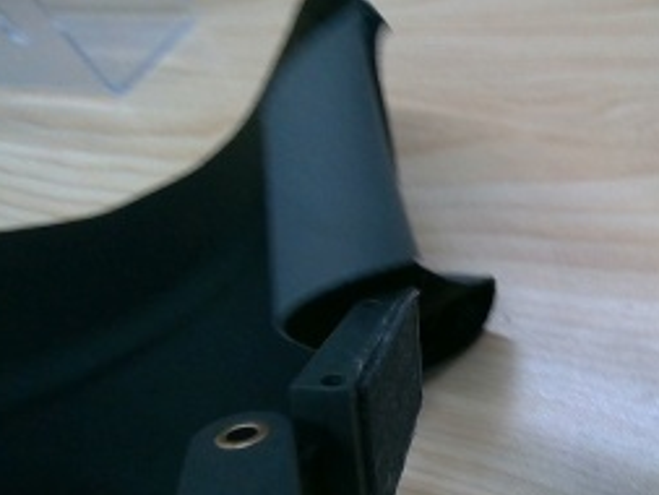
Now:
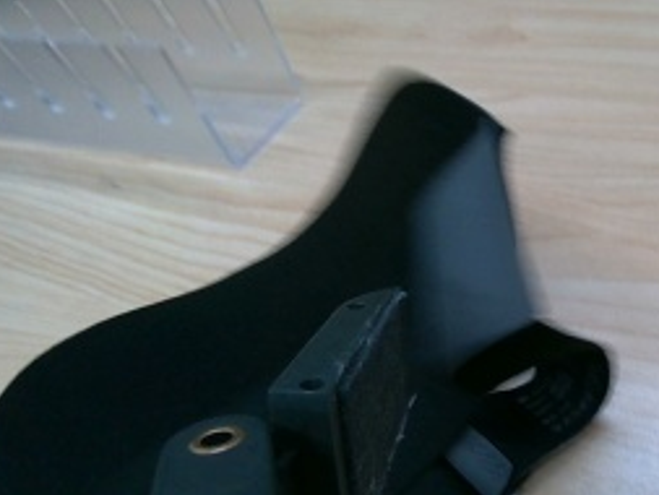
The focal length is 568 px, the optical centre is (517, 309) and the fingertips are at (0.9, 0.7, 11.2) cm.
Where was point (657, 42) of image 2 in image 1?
out of view
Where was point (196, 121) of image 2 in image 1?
[64, 47]
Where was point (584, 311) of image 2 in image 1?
[501, 217]
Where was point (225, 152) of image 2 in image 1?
[102, 78]
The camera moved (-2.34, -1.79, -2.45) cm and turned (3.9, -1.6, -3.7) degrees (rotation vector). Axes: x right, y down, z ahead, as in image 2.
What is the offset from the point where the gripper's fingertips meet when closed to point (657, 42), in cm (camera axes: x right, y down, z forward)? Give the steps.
Same point in image 1: out of view, so can't triangulate
Estimated depth ≈ 31.9 cm
Right of the camera = (x - centre x) * depth / focal length = (657 - 517) * 31.9 / 568 = 7.9 cm
Down from the camera = (y - centre y) * depth / focal length = (42 - 309) * 31.9 / 568 = -15.0 cm
From the fingertips = (right, down, depth) - fingertips = (7.9, -15.0, 31.9) - (0.9, 0.7, 11.2) = (7.0, -15.7, 20.7) cm
Would closing now pinch that exact spot? no
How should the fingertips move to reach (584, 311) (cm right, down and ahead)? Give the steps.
Same point in image 1: (501, 217)
Lens distortion: small
With the camera's turn undone = (501, 217) rotated by (-3.9, 1.6, 3.7) degrees = (522, 256)
Shift in x = 522 - 584 = -62 px
Pixels from centre = 522 - 517 = 5 px
Depth = (focal length * move right - pixels from centre * move ahead) / shift = (568 * (-2.34) - 5 * (-2.45)) / (-62) = (-1329.12 - (-12.25)) / (-62) = -1316.87 / (-62) = 21.2 cm
Right of the camera = (x - centre x) * depth / focal length = (584 - 517) * 21.2 / 568 = 2.5 cm
Down from the camera = (y - centre y) * depth / focal length = (311 - 309) * 21.2 / 568 = 0.1 cm
From the fingertips = (right, down, depth) - fingertips = (2.5, 0.1, 21.2) - (0.9, 0.7, 11.2) = (1.6, -0.6, 10.0) cm
Would closing now pinch that exact spot? no
